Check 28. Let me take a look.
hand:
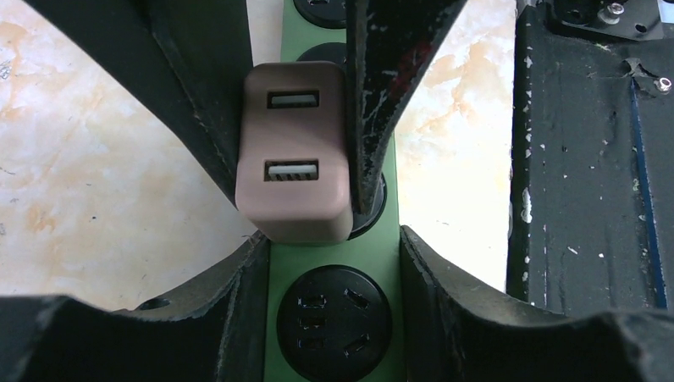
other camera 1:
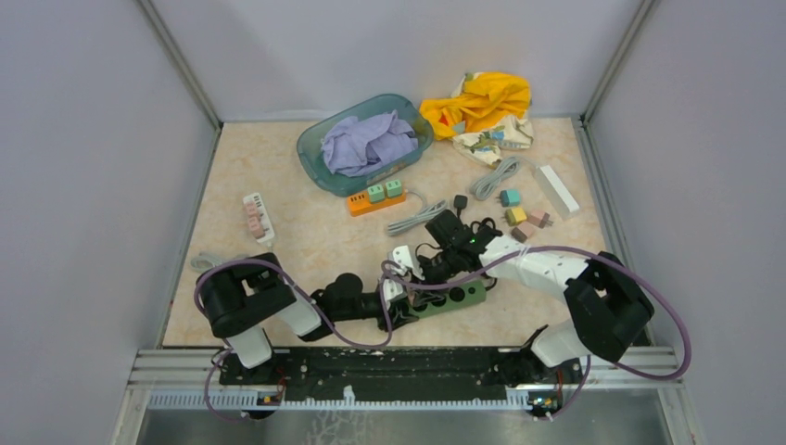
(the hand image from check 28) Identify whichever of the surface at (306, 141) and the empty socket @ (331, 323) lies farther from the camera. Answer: The empty socket @ (331, 323).
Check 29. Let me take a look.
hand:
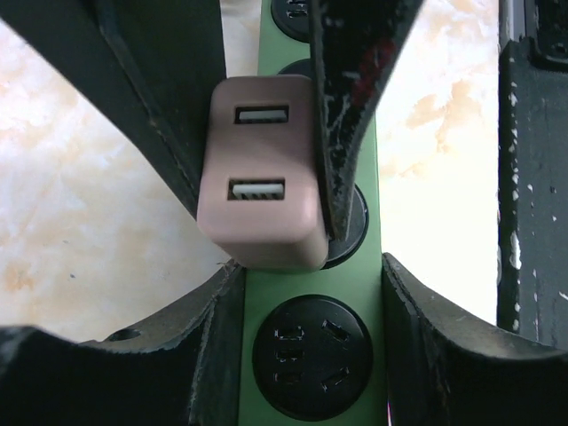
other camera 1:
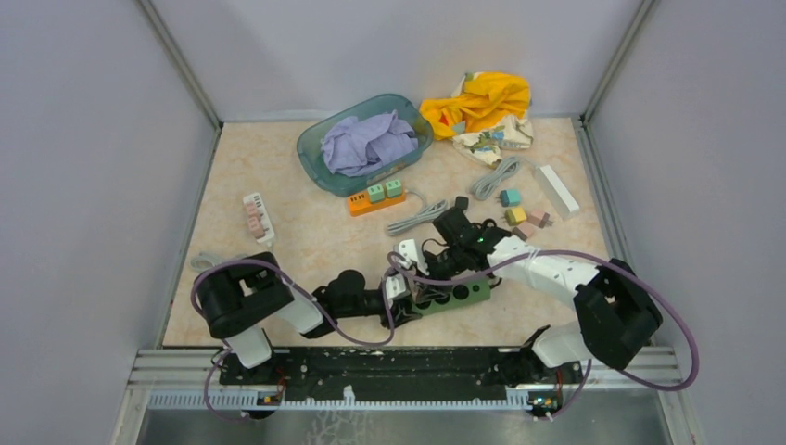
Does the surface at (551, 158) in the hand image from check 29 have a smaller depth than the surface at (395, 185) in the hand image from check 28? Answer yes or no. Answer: No.
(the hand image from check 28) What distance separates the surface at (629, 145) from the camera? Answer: Approximately 19.8 cm.
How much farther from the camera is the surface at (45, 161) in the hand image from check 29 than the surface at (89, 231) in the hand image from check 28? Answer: 3.8 cm.
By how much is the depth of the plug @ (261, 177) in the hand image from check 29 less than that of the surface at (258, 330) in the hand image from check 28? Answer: 2.9 cm.
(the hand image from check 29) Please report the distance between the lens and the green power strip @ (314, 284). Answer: Approximately 12.3 cm.
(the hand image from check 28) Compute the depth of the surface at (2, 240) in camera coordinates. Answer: Approximately 15.3 cm.
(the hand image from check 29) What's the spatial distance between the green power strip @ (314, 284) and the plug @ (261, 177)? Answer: Approximately 5.3 cm.
